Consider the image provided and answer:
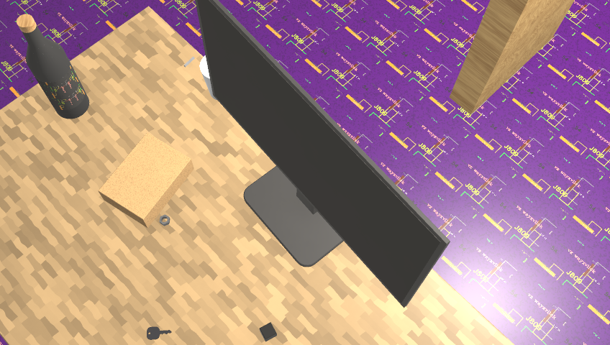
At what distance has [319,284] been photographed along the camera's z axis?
1.349 m

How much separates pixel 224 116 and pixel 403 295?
1.915ft

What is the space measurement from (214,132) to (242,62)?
366 mm

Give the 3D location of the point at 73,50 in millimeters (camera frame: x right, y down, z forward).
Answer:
(-822, -433, 2388)

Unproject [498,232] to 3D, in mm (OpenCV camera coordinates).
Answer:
(617, 191, 2139)

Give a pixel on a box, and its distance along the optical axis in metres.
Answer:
(147,180), 1.380 metres

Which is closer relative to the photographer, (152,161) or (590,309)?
(152,161)

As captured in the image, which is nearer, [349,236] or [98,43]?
[349,236]

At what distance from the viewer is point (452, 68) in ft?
7.861

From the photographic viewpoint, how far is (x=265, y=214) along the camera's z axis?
4.589ft

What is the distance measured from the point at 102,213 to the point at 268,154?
1.221 feet

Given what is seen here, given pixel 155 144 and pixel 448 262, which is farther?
pixel 448 262

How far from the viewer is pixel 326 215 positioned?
129.0cm

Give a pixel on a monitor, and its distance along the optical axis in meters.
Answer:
(314,167), 1.171 meters

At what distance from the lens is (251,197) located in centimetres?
141.4

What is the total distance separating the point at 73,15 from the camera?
2.452 metres

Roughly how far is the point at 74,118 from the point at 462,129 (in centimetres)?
132.2

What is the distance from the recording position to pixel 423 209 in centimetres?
216.6

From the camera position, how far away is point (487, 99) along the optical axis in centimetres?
234.6
